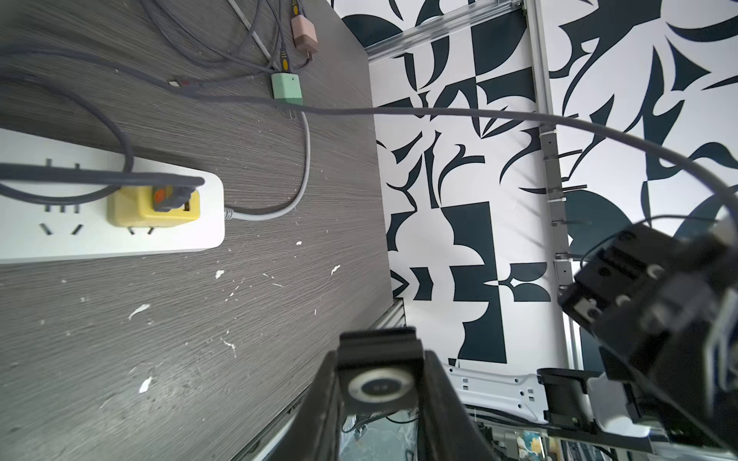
A gripper closing on the green charger cube @ (285, 82) needs an opening of about 4.2 centimeters.
The 3D distance between the pink charger cube @ (303, 29) and the green charger cube @ (285, 82) comes to 12.9 centimeters.
